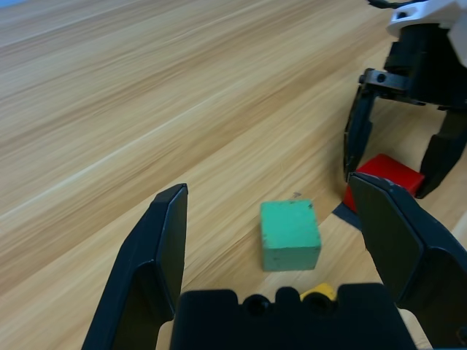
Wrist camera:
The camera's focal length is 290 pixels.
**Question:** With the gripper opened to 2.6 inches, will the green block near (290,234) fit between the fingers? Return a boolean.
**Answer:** True

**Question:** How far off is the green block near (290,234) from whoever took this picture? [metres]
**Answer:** Its depth is about 0.205 metres.

